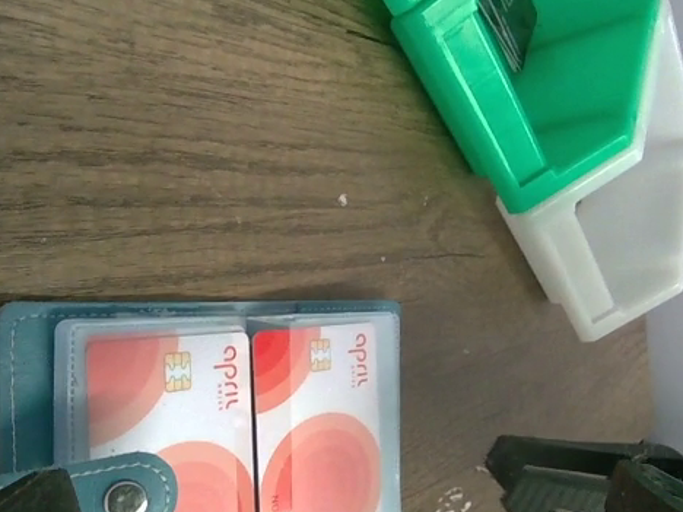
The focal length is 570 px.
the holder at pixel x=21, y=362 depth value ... 5.6 inches.
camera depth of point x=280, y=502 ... 7.4 inches.
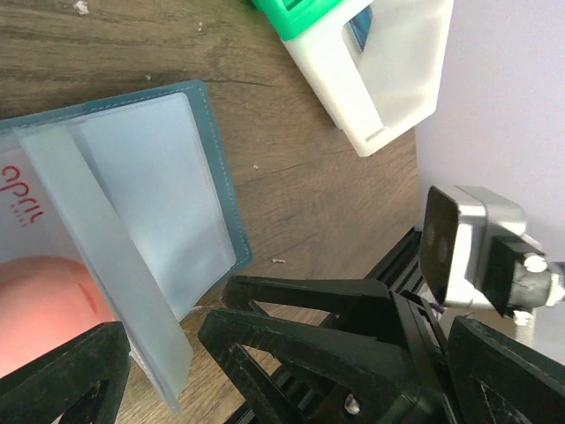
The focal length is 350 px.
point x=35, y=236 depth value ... 4.5 inches.
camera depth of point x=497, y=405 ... 3.1 inches.
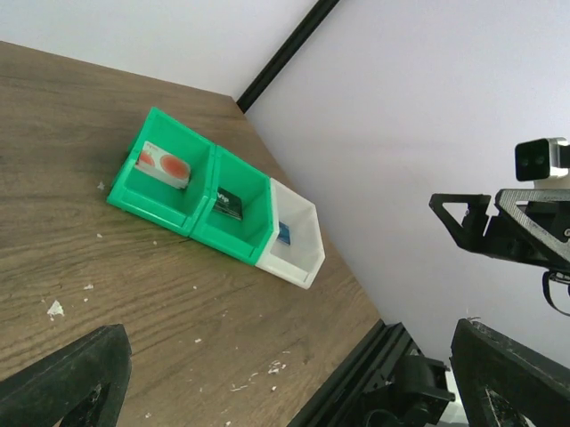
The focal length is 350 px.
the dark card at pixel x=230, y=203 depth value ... 26.1 inches.
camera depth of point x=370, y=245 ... 34.2 inches.
